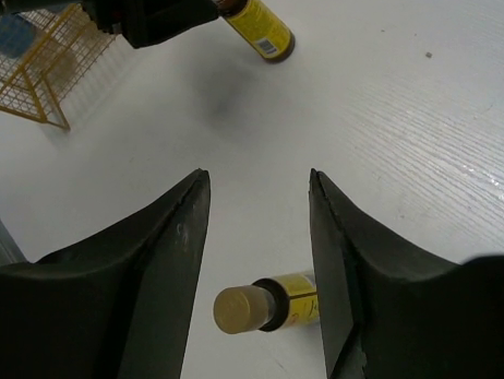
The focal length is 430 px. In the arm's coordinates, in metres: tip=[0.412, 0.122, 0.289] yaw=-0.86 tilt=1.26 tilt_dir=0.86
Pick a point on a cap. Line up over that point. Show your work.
Cap: pixel (241, 308)
Going straight down, the gripper lands at: (398, 244)
Offset right in the picture ≈ -0.076 m
Offset up in the picture ≈ -0.050 m
Picture right, in the arm's axes = (cos(yaw), sin(yaw)) = (cos(-0.86), sin(-0.86)) = (0.652, -0.758)
Picture up, in the arm's axes = (-sin(yaw), cos(yaw)) = (0.758, 0.652)
Move = offset right * picture right + offset up * picture up = -0.076 * (0.652, -0.758) + (-0.050) * (0.758, 0.652) = (-0.087, 0.025) m
Target = tip + move = (0.412, 0.122) + (-0.087, 0.025) = (0.325, 0.147) m
Length of the move = sqrt((-0.087)^2 + 0.025^2) = 0.091 m
Lined up before the move (within 0.02 m)? 0.091 >= 0.02, so no
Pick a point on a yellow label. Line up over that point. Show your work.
Yellow label: pixel (256, 22)
Going straight down, the gripper lands at: (398, 244)
Offset right in the picture ≈ -0.104 m
Offset up in the picture ≈ 0.208 m
Picture right, in the arm's axes = (cos(yaw), sin(yaw)) = (cos(-0.86), sin(-0.86)) = (0.652, -0.758)
Picture up, in the arm's axes = (-sin(yaw), cos(yaw)) = (0.758, 0.652)
Move = offset right * picture right + offset up * picture up = -0.104 * (0.652, -0.758) + 0.208 * (0.758, 0.652) = (0.090, 0.214) m
Target = tip + move = (0.412, 0.122) + (0.090, 0.214) = (0.502, 0.336) m
Length of the move = sqrt(0.090^2 + 0.214^2) = 0.232 m
Lined up before the move (within 0.02 m)? 0.232 >= 0.02, so no
